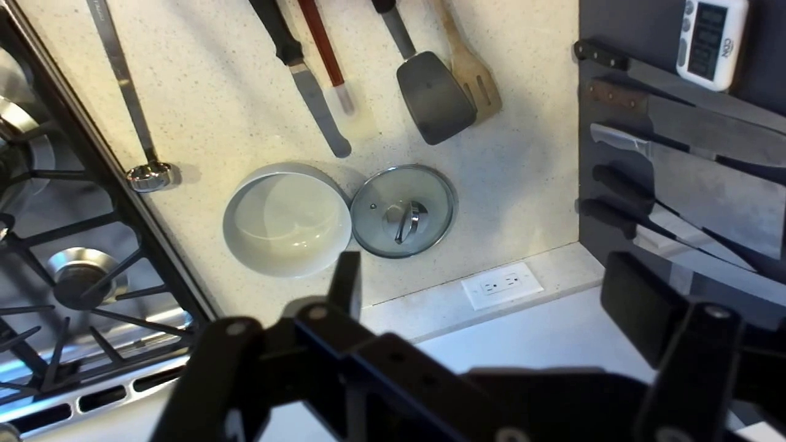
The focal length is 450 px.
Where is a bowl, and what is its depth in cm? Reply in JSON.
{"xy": [287, 221], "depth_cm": 67.5}
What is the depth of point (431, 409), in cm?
7.7
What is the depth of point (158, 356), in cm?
74.6
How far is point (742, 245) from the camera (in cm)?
47.2
